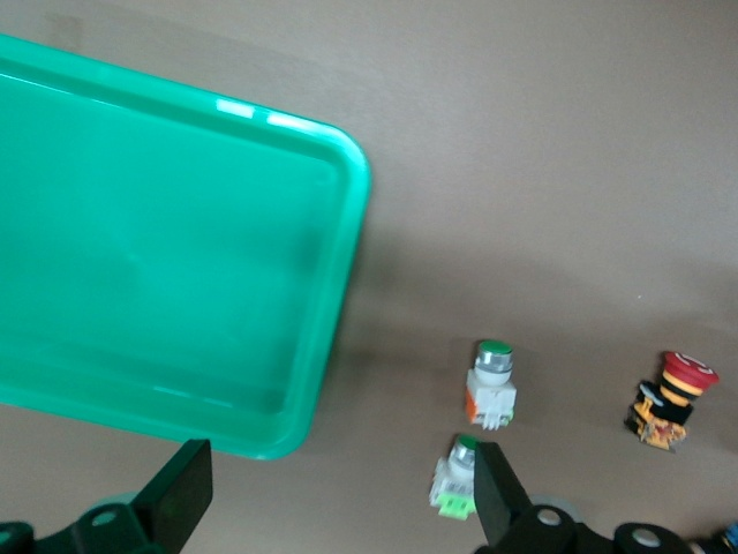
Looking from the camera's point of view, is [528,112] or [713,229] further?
[713,229]

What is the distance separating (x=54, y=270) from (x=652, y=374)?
495 millimetres

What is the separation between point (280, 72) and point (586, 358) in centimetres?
32.7

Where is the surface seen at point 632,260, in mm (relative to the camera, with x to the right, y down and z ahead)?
(204, -17, 348)

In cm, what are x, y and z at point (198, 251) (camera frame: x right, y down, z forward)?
(-13.5, -2.4, 34.6)

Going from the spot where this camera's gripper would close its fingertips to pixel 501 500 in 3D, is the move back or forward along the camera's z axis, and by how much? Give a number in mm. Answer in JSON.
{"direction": "back", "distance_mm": 48}

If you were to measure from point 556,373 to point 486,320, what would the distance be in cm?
7.8

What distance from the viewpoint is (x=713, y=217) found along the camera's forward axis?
13.38 inches

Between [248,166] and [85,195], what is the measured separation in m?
0.127

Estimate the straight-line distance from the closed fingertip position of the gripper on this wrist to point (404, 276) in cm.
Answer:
20.2

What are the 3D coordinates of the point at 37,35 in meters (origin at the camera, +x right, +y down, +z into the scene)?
(-0.232, -0.171, 0.308)

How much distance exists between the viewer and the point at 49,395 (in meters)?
0.350

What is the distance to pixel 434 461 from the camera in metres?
0.393

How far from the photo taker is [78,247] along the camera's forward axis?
0.346 meters

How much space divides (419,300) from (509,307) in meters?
0.073

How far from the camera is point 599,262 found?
0.349 metres

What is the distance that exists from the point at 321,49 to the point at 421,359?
0.807ft

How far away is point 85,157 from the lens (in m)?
0.328

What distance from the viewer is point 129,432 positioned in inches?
15.19

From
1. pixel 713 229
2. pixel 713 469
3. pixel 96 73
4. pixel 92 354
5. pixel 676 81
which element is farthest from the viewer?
pixel 713 469

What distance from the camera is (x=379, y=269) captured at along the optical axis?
350 millimetres

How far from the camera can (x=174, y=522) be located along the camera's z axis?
12.1 centimetres

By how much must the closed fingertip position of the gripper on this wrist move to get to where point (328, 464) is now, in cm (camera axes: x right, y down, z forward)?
(-2.9, 9.9, 23.0)

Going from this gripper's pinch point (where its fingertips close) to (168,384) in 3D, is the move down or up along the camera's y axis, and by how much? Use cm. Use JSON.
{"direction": "down", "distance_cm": 2.5}

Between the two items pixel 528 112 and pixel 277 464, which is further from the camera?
pixel 277 464

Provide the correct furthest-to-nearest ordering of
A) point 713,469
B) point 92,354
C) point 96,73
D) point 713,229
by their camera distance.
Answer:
point 713,469, point 92,354, point 713,229, point 96,73
